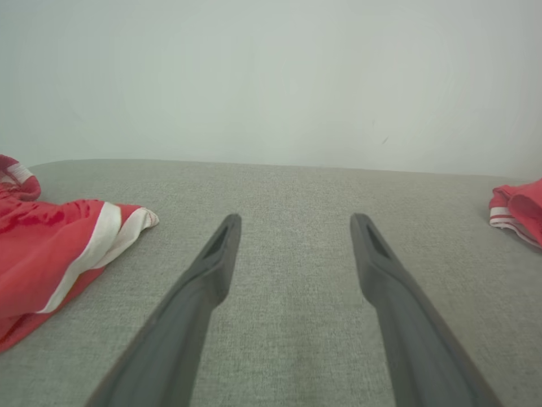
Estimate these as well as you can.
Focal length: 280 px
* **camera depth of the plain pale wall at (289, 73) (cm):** 47
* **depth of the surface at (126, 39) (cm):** 45
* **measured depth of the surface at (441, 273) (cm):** 20
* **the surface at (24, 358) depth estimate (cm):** 15
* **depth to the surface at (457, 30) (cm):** 44
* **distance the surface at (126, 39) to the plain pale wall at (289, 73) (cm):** 27
